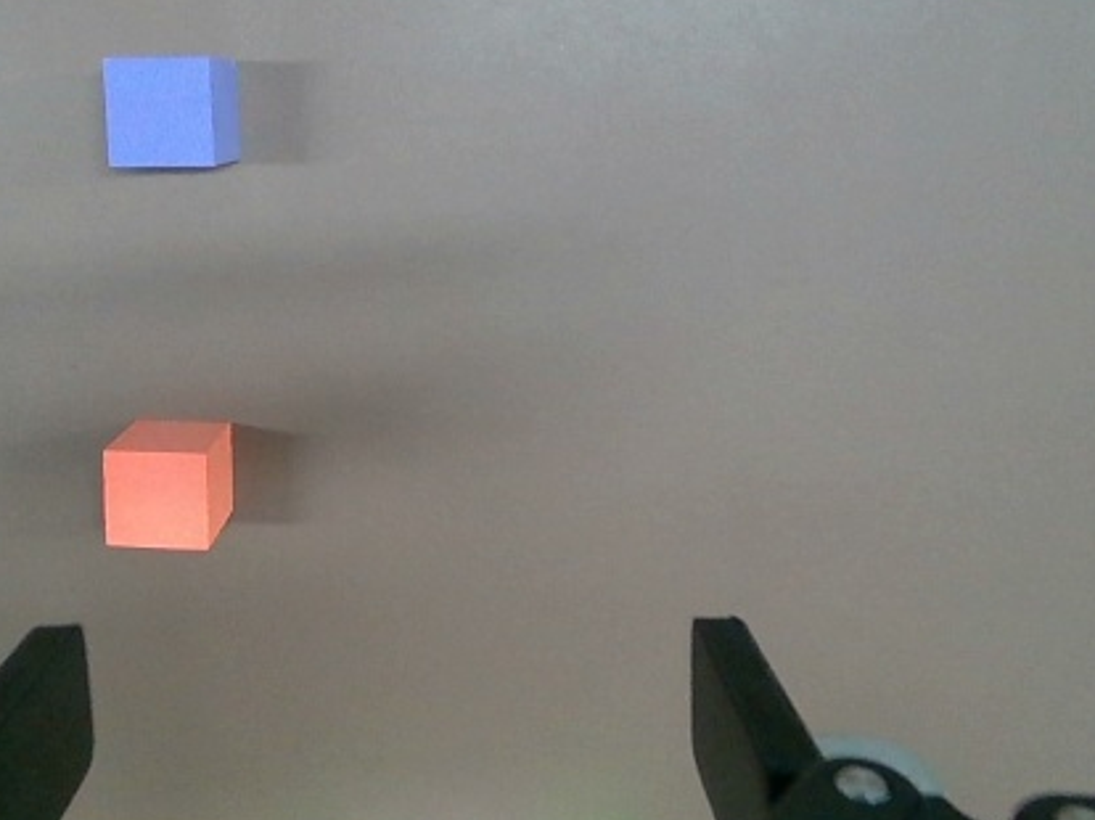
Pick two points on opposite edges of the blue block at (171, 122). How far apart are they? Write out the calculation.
Actual span ≈ 5.9 cm
Endpoints: (171, 59), (171, 167)
Span in the image = 167 - 59 = 108 px
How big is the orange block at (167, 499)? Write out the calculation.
Actual span ≈ 7.7 cm
Endpoints: (167, 421), (167, 548)
Span in the image = 548 - 421 = 127 px
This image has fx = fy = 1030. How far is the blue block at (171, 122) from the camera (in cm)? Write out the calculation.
Depth = focal length × actual span / span in the image = 1030 × 5.9 / 108 = 56.3 cm
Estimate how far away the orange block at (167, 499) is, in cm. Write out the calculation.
Depth = focal length × actual span / span in the image = 1030 × 7.7 / 127 = 62.4 cm
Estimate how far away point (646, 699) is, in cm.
68.2
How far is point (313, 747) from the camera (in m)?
0.697
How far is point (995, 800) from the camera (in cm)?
68.5
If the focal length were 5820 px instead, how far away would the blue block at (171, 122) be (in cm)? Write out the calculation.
Depth = focal length × actual span / span in the image = 5820 × 5.9 / 108 = 317.9 cm
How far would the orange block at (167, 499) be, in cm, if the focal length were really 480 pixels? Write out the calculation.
Depth = focal length × actual span / span in the image = 480 × 7.7 / 127 = 29.1 cm
